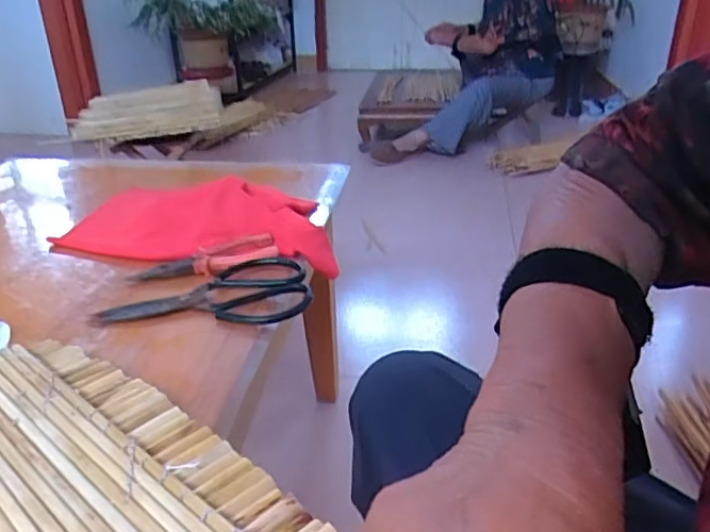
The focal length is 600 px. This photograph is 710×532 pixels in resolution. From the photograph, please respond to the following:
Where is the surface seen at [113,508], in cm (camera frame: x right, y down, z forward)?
(-12.9, 12.9, 31.6)

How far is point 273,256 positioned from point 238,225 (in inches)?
2.83

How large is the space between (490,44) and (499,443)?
1924 mm

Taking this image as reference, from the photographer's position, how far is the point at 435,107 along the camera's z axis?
197.9cm

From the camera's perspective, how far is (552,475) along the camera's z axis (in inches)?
8.05

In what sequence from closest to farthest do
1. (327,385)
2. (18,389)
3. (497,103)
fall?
(18,389) → (327,385) → (497,103)

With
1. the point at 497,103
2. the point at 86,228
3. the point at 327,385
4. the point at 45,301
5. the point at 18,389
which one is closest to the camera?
the point at 18,389

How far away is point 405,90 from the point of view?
6.943ft

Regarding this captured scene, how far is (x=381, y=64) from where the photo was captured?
274.8 cm

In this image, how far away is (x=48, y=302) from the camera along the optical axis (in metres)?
0.568

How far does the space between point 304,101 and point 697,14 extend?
1517 mm

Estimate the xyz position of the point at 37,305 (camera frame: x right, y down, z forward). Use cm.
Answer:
(-30.1, 3.8, 56.1)

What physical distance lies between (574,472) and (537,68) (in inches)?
76.74

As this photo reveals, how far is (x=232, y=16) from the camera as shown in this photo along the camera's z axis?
7.062ft

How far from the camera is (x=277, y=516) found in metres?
0.317

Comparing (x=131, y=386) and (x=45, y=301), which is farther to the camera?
(x=45, y=301)

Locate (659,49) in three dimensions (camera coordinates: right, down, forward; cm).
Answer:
(114.4, -81.6, 230.8)

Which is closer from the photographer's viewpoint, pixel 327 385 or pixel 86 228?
pixel 86 228

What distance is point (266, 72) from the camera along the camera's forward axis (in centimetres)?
276.5

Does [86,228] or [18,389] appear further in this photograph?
[86,228]

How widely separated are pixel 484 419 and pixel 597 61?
2.311 m

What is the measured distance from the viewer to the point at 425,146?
198.2 cm

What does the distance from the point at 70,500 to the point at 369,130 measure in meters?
1.891
